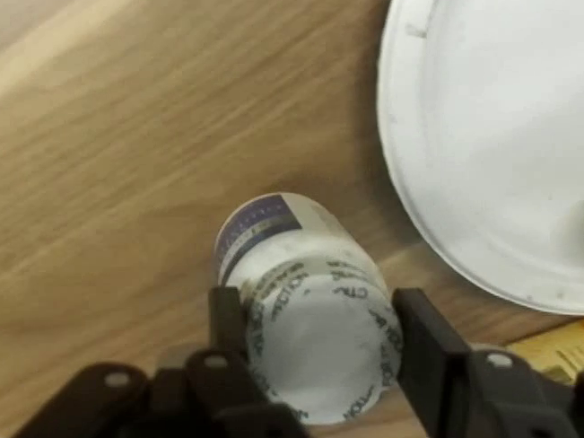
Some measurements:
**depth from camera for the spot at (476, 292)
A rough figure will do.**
32 cm

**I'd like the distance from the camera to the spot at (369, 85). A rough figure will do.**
27 cm

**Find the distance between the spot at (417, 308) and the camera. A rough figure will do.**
16 cm

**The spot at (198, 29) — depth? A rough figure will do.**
25 cm

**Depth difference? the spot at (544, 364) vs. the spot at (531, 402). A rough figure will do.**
19 cm

